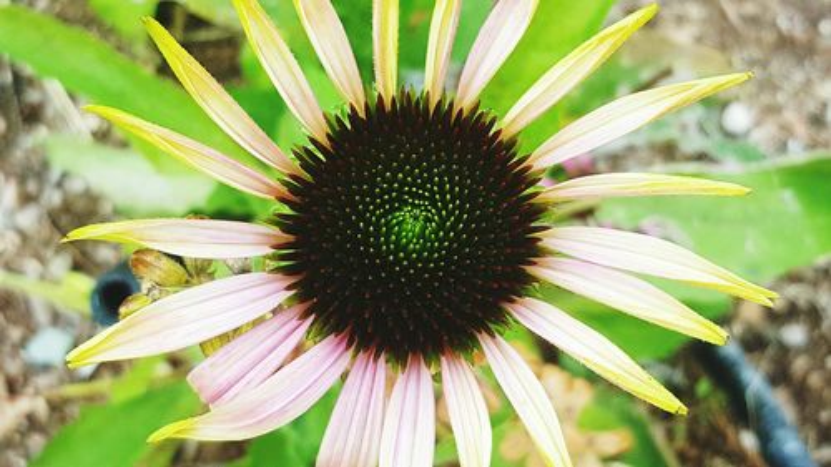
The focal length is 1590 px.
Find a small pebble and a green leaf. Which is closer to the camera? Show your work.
Small pebble: pixel (47, 348), depth ≈ 54.4 cm
Green leaf: pixel (130, 178), depth ≈ 49.3 cm
Compare the depths: 49.3 < 54.4
Closer to the camera: green leaf
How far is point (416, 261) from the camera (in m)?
0.39
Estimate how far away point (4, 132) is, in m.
0.56
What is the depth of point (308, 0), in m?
0.37
